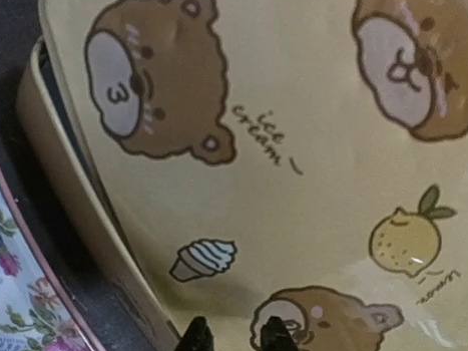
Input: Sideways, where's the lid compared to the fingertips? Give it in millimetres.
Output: 13 mm to the right, roughly.
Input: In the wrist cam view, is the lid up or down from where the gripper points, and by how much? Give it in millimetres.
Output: Around 72 mm up, I think.
